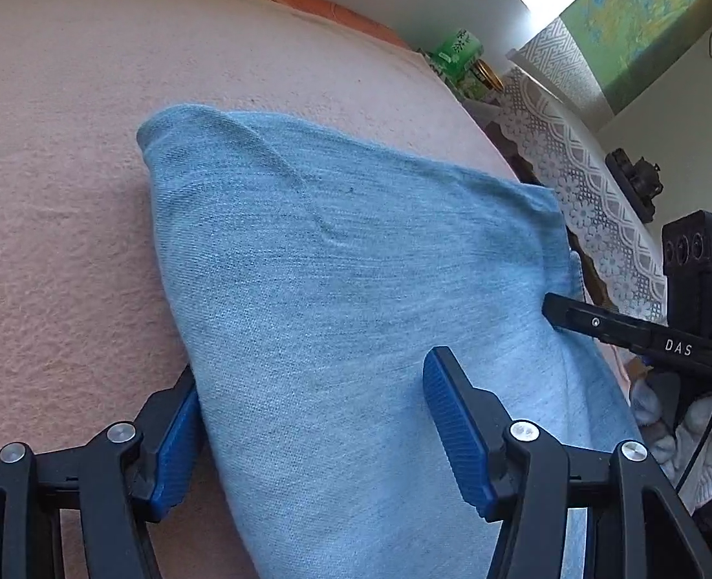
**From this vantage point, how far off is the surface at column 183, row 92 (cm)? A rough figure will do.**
Around 17 centimetres.

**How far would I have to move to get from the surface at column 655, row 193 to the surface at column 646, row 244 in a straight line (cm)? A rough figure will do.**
Around 34 centimetres.

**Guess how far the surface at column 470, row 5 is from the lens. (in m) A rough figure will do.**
Around 0.54 metres.

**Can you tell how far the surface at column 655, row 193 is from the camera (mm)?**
Around 933 millimetres.

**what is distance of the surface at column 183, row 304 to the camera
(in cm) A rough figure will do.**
Around 10 centimetres.

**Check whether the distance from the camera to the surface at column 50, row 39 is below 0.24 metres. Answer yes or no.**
Yes.

